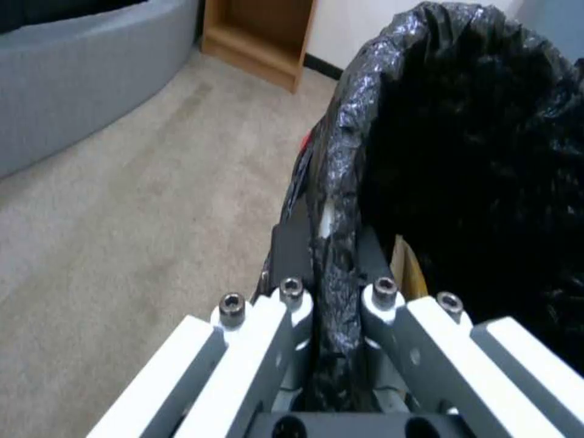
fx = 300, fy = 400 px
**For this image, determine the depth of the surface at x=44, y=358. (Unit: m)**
0.38 meters

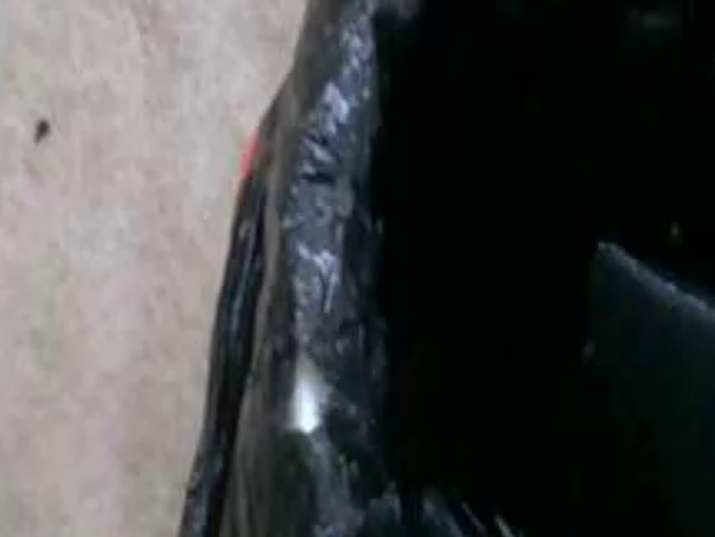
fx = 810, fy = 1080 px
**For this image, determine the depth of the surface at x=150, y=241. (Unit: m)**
0.40 meters

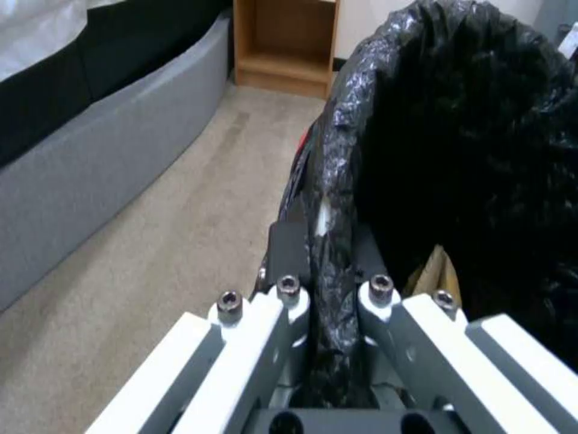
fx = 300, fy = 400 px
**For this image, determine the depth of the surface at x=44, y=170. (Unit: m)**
0.49 meters

